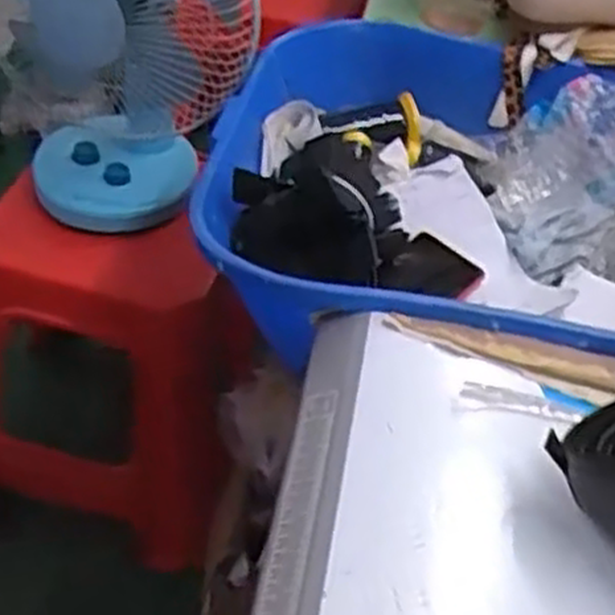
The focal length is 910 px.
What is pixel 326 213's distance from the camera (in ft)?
2.553

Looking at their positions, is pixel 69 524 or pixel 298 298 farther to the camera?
pixel 69 524

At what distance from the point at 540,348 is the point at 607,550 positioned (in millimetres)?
157

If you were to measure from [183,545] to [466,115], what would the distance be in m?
0.685

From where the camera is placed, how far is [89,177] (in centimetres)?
111.9

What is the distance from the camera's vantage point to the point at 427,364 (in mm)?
646

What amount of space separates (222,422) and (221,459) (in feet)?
0.183

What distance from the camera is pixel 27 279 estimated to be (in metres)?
1.080

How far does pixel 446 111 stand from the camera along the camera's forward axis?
108.8 centimetres

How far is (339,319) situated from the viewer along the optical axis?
69.1 cm

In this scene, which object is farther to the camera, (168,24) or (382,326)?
(168,24)

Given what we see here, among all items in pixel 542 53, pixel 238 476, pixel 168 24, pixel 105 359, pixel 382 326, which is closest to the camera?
pixel 382 326

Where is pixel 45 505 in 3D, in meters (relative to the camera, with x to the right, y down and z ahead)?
(-0.364, 0.276, 1.246)

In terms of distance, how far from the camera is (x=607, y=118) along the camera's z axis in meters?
1.011

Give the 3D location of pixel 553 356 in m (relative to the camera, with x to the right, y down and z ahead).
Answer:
(0.177, 0.035, 0.675)

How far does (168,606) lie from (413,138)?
733 millimetres

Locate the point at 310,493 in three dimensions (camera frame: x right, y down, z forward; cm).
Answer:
(0.1, 11.6, 56.8)

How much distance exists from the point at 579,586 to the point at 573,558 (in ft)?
0.056

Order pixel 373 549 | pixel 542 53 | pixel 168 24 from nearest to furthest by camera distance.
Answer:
pixel 373 549, pixel 168 24, pixel 542 53

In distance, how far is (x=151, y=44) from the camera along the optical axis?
95.3 centimetres

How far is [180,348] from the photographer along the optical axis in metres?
1.122

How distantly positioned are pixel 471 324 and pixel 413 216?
32.2cm
